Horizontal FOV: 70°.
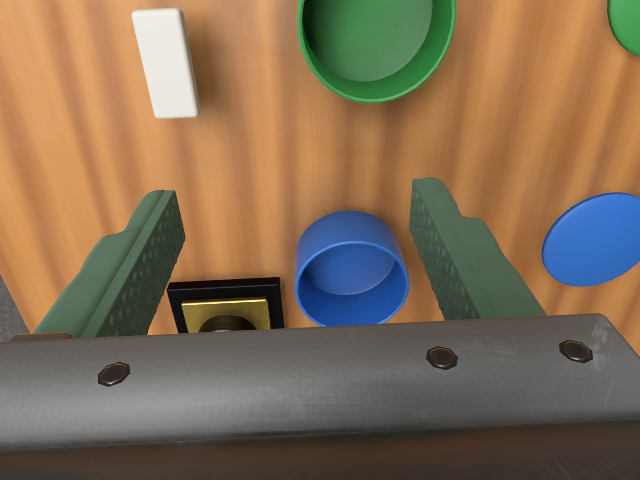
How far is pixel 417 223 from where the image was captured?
0.15 meters

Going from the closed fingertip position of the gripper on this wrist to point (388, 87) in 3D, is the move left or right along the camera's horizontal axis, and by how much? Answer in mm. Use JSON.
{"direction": "right", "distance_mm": 53}

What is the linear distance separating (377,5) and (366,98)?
66 mm

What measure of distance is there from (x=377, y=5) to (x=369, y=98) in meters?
0.07

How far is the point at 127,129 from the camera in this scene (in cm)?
33.9

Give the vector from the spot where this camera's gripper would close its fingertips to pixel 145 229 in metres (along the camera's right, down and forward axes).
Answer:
(-0.042, 0.008, -0.029)

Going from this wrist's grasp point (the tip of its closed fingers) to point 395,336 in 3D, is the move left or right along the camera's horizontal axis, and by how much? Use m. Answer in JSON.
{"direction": "right", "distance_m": 0.021}

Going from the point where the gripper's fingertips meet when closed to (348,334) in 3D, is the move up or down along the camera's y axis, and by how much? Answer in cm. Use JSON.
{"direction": "down", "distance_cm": 2.7}

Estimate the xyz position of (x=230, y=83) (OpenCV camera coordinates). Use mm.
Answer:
(-63, -110, 324)

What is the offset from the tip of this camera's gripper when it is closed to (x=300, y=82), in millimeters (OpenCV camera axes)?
(-5, -100, 162)

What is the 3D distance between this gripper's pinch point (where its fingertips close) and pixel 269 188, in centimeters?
20.9

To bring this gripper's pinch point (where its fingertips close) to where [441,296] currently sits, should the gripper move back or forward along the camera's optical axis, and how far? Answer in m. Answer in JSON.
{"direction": "back", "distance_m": 0.038}

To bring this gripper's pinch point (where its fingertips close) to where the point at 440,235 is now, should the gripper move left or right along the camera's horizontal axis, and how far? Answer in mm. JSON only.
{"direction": "right", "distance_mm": 42}

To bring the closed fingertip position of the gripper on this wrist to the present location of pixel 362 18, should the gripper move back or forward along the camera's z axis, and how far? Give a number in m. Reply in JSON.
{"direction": "forward", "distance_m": 0.138}

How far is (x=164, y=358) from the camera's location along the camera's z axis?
73mm

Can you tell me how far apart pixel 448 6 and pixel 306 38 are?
93mm

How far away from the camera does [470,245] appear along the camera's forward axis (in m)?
0.12

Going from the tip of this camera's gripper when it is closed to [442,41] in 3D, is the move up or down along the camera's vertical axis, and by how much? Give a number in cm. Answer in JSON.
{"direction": "up", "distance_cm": 10.7}

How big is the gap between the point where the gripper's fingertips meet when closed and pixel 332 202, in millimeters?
215

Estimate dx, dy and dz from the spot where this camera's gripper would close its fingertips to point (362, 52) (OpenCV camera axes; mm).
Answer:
(37, -116, 149)
